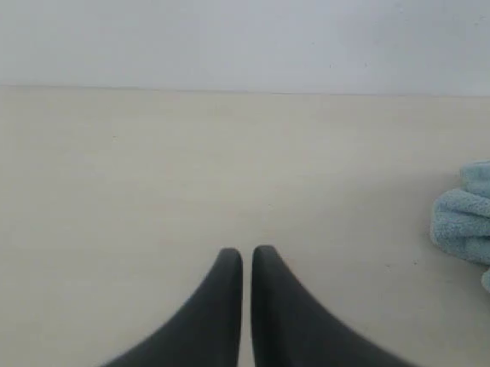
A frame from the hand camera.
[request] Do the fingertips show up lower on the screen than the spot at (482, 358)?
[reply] no
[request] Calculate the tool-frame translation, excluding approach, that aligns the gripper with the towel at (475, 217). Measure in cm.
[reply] right by 18.5 cm, down by 7.3 cm
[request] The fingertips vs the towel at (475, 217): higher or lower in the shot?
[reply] lower
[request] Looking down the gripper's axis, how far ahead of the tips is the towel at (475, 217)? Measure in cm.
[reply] 21.2 cm
